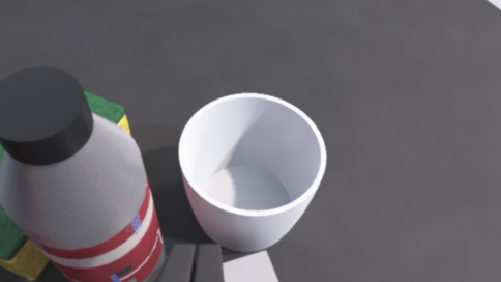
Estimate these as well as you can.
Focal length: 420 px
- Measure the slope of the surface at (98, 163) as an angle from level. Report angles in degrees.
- 61 deg
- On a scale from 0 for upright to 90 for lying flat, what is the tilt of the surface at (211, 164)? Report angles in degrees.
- 9 deg
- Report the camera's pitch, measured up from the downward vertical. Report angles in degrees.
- 36 deg
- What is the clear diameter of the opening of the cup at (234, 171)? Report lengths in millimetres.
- 69 millimeters
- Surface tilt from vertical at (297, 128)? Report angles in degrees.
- 2 deg
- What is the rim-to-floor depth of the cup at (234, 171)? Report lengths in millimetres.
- 59 millimeters
